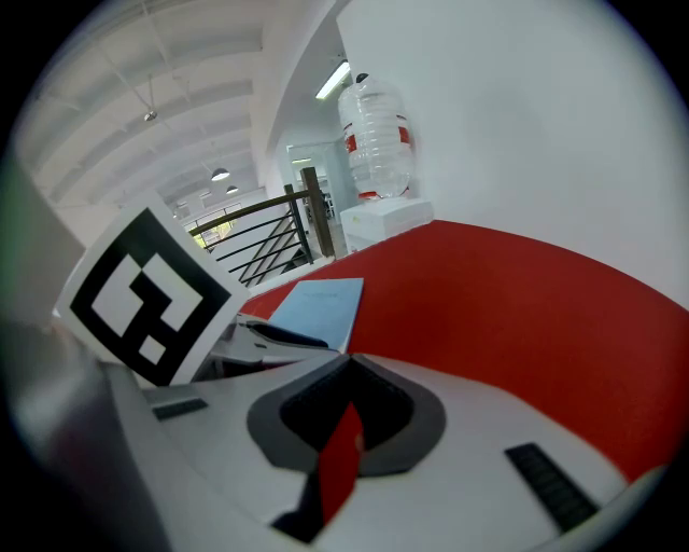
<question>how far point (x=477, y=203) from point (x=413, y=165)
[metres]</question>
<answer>About 0.283 m apart.</answer>
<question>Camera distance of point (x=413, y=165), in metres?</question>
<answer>Roughly 0.548 m from the viewpoint.</answer>
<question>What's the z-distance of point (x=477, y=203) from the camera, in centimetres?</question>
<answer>Point (x=477, y=203) sits about 43.8 cm away.</answer>
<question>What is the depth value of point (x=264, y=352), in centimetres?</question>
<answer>That's 9.7 cm.</answer>
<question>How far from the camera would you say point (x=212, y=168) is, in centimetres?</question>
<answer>Estimated at 349.9 cm.</answer>
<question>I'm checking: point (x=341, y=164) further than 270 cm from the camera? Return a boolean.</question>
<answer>true</answer>
